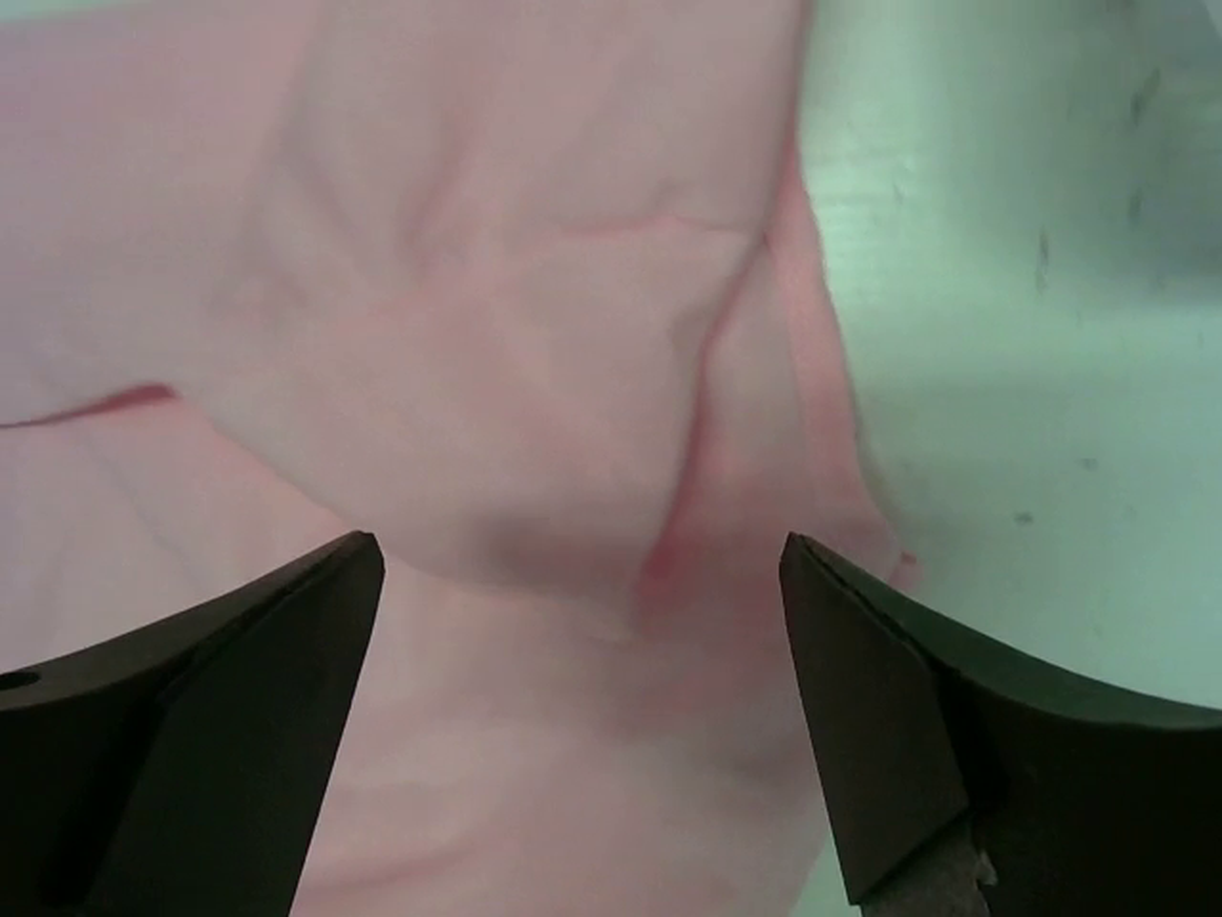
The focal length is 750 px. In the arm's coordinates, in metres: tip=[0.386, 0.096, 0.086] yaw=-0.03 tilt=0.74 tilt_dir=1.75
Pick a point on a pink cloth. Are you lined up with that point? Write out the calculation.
Pink cloth: at (451, 277)
Spot straight below the gripper: (633, 488)
Gap right in the image ≈ -0.057 m
Gap up in the image ≈ 0.059 m
Image right, in the arm's axes = (cos(yaw), sin(yaw)) = (cos(-0.03), sin(-0.03)) = (1.000, -0.030)
Image up, in the arm's axes = (-sin(yaw), cos(yaw)) = (0.030, 1.000)
Move = gap right × image right + gap up × image up = -0.057 × (1.000, -0.030) + 0.059 × (0.030, 1.000) = (-0.055, 0.061) m
New position = tip + move = (0.386, 0.096) + (-0.055, 0.061) = (0.331, 0.157) m
Distance to move = √((-0.055)² + 0.061²) = 0.082 m
Lined up (within 0.02 m)? 0.082 ≥ 0.02, so no
